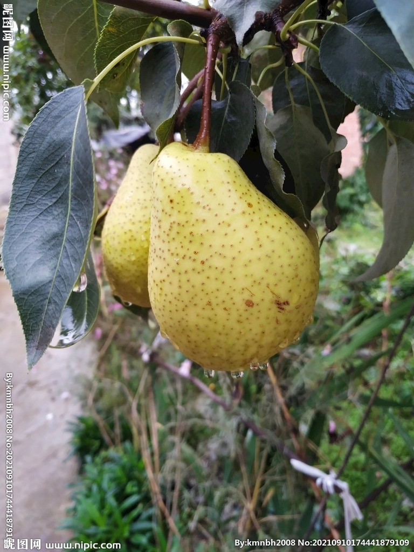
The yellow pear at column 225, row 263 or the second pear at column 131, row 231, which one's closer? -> the yellow pear
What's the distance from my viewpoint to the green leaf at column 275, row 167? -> 8.4 inches
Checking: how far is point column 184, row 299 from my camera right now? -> 8.3 inches
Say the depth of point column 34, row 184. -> 8.2 inches
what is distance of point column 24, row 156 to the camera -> 8.2 inches
